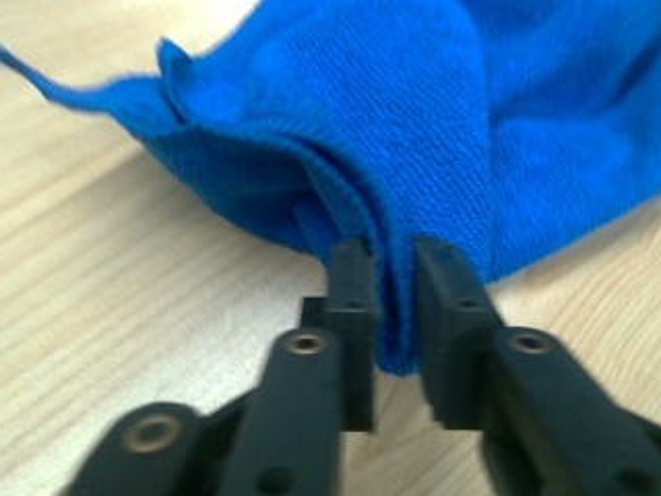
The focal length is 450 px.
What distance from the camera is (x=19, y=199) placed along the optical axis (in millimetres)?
152

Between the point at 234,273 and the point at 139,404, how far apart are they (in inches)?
1.76

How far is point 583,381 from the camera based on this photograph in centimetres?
5.9

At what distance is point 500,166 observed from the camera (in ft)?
0.444

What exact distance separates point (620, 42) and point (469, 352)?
5.44 inches

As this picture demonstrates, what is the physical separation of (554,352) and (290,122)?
0.073 metres

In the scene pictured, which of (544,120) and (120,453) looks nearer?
(120,453)

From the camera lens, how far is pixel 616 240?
147mm

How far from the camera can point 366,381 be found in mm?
76

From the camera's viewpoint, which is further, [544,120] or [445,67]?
[544,120]

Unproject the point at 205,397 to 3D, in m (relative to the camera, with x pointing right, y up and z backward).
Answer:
(-0.034, -0.041, -0.124)

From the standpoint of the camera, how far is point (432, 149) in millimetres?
113

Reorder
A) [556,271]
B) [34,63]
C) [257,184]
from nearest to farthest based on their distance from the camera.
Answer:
[257,184] < [556,271] < [34,63]

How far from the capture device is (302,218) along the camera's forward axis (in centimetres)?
12.7

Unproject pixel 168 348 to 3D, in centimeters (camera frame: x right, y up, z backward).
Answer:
(-4.7, -2.9, -13.0)

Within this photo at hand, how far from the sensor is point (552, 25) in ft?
0.481

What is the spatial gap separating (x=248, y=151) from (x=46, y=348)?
0.273 ft

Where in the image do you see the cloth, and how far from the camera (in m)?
[482,114], 0.118 m
